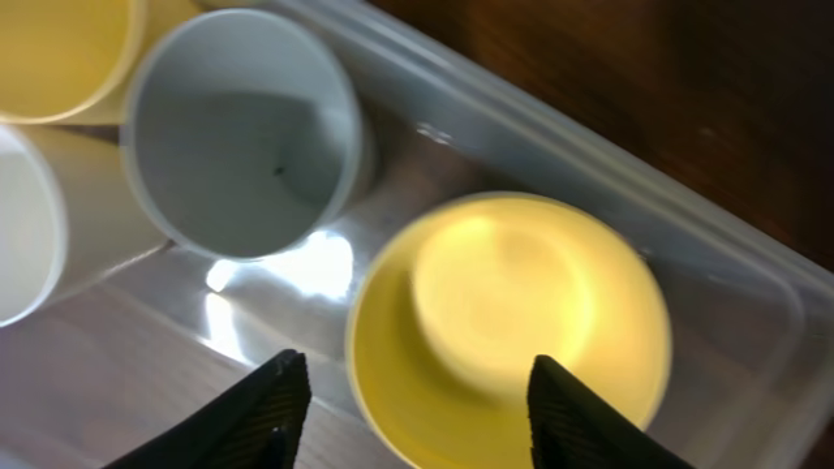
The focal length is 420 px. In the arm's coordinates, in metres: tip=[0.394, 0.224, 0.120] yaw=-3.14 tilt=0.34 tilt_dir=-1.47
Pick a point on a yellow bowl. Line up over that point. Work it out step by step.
Yellow bowl: pixel (508, 282)
Going straight down, the gripper lands at: (422, 284)
Error right in the picture ≈ 0.042 m
Error up in the picture ≈ 0.002 m
Picture right, in the arm's axes = (cos(yaw), sin(yaw)) = (cos(-3.14), sin(-3.14)) = (-1.000, -0.002)
Picture up, in the arm's axes = (-sin(yaw), cos(yaw)) = (0.002, -1.000)
Move = error right × picture right + error up × picture up = 0.042 × (-1.000, -0.002) + 0.002 × (0.002, -1.000) = (-0.042, -0.002) m
Goal = tip + move = (0.394, 0.224) + (-0.042, -0.002) = (0.352, 0.222) m
Length of the move = √((-0.042)² + (-0.002)²) = 0.042 m
Already lined up (within 0.02 m)? 0.042 ≥ 0.02, so no
